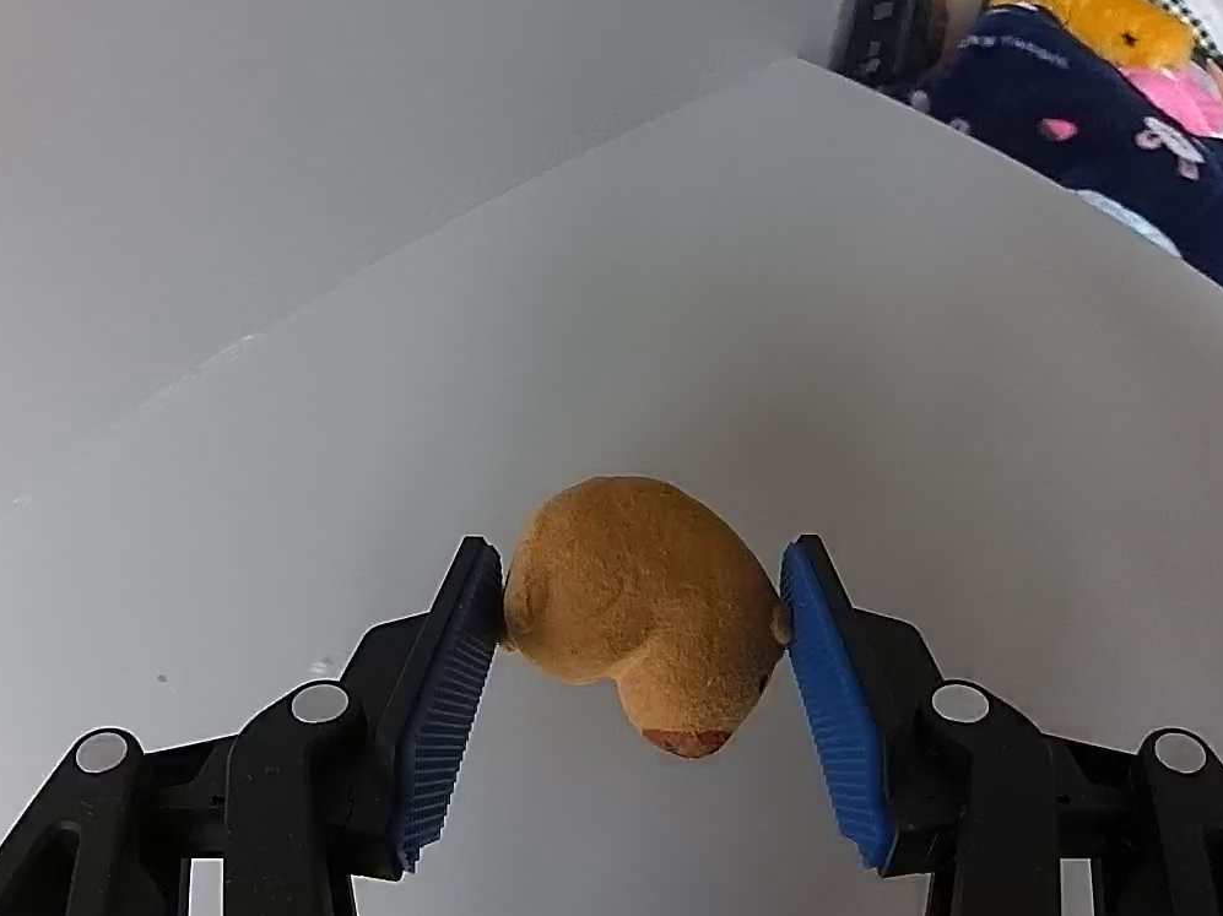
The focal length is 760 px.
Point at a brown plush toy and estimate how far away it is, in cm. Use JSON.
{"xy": [633, 608], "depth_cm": 9.8}
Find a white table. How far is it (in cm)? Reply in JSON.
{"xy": [1008, 369], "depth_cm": 23.0}
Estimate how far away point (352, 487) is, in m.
0.181
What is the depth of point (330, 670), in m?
0.148
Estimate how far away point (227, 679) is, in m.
0.142
